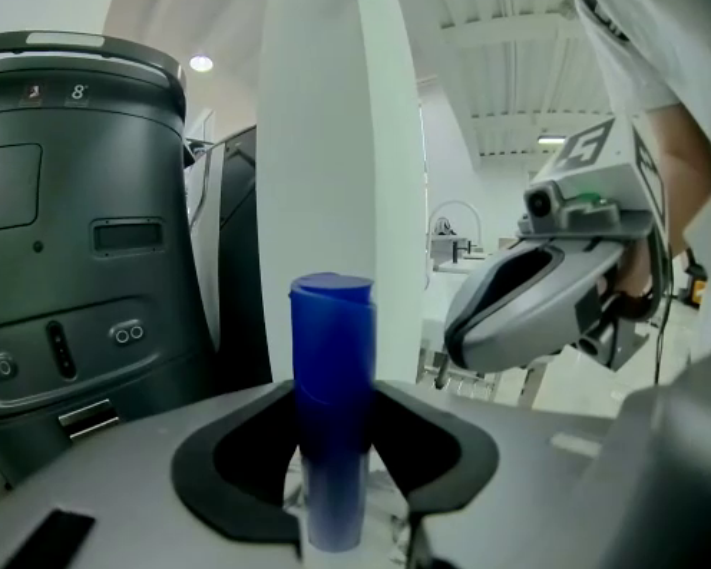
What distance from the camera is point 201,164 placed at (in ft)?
1.951

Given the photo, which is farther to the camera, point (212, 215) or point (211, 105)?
point (211, 105)

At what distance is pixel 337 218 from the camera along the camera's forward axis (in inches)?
9.98

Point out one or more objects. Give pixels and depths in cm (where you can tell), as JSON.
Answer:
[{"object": "blue cylinder", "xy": [331, 413], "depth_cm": 9.3}, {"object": "white column", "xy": [339, 126], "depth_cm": 22.5}, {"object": "dark grey machine", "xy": [59, 241]}]

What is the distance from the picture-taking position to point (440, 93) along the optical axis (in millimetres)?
4078

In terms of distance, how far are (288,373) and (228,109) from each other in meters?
6.471

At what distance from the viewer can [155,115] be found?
22.7 centimetres

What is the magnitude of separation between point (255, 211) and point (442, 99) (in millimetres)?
6060

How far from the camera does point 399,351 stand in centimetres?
34.0

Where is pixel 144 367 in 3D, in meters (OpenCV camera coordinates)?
(-0.355, 0.149, 0.257)

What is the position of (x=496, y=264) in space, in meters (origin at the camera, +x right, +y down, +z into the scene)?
(0.094, -0.013, 0.134)

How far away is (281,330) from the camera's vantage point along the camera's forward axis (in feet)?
1.216

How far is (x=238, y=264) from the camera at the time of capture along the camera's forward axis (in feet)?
1.881

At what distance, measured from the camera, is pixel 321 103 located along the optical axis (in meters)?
0.231

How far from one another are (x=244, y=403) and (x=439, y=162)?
5.819m

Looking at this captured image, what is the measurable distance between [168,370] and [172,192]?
0.339 metres

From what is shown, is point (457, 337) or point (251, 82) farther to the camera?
point (251, 82)

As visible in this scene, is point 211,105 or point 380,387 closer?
point 380,387
